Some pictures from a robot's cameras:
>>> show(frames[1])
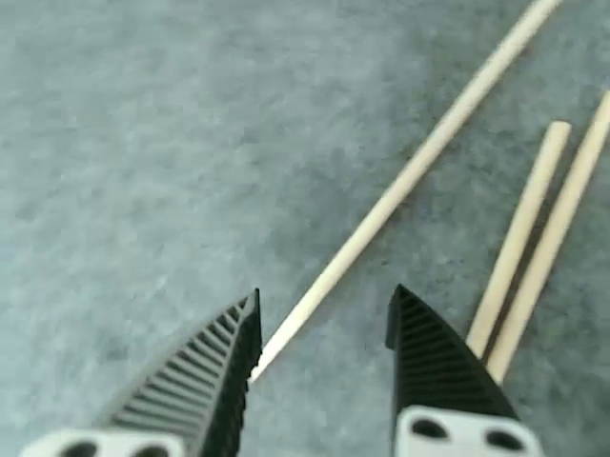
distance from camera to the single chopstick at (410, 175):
14.9 cm.
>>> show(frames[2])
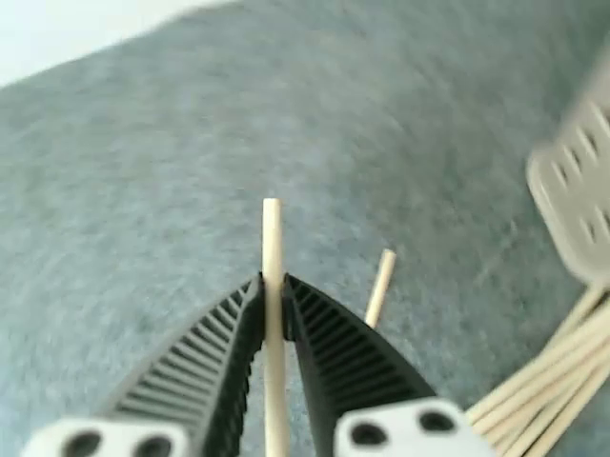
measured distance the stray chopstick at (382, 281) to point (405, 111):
9.5 cm.
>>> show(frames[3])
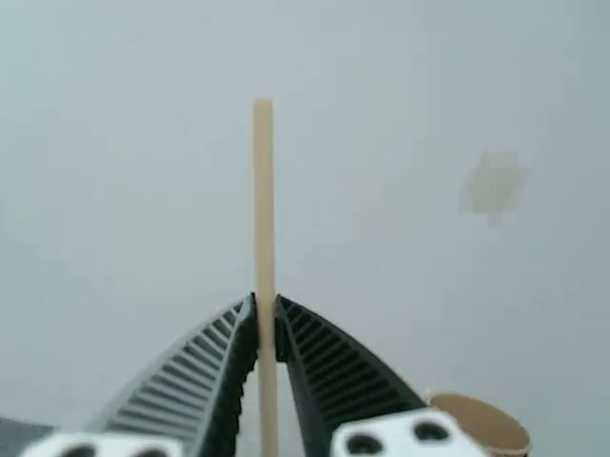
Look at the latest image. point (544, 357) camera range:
52.0 cm.
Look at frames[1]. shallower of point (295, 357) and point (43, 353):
Point (295, 357).
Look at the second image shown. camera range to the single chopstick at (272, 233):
13.9 cm.
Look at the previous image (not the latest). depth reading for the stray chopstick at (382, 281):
22.3 cm.
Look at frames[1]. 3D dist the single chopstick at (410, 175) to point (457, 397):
8.4 cm.
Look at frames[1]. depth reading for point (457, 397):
8.2 cm.
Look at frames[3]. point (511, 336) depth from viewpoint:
51.3 cm.
